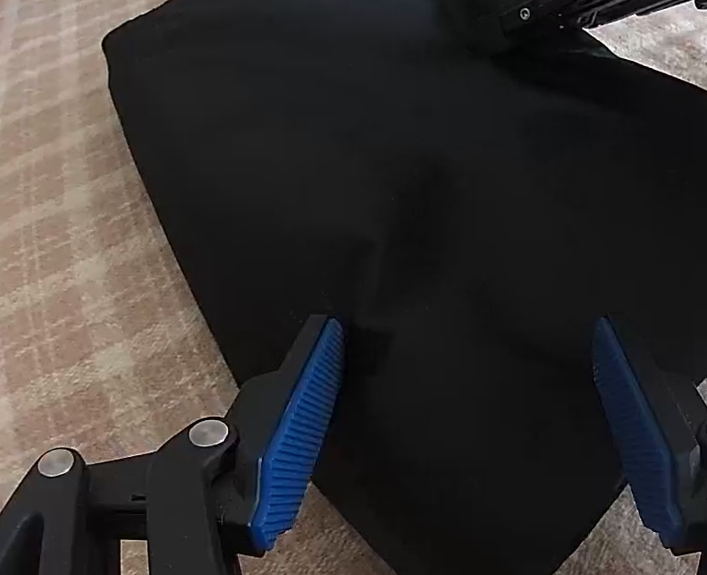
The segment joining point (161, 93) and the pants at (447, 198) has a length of 5 in.
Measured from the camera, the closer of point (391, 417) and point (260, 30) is point (391, 417).
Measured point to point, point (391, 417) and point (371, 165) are 3 in apart.
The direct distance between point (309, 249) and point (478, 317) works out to 2 in.
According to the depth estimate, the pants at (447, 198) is 6 in from the camera.
